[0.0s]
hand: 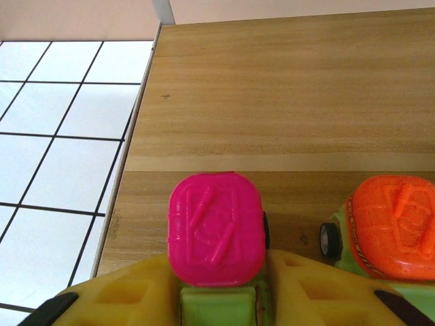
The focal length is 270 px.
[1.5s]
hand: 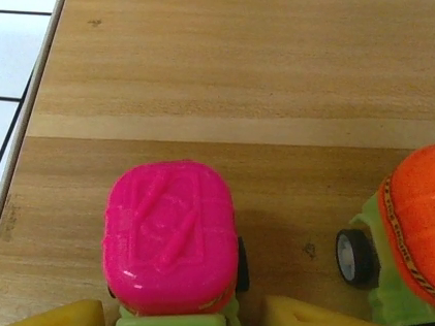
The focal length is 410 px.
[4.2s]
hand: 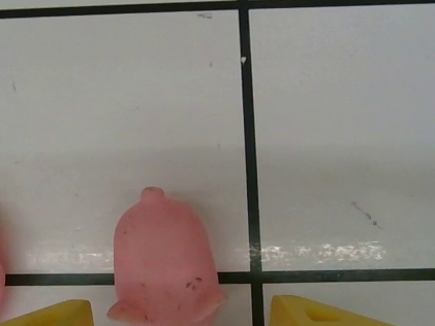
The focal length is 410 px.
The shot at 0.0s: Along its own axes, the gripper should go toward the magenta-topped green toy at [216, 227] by 0.2 cm to the left and 2.9 cm up.
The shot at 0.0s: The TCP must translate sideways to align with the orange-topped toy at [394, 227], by 4.5 cm to the right.
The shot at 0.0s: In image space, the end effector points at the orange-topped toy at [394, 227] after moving up.
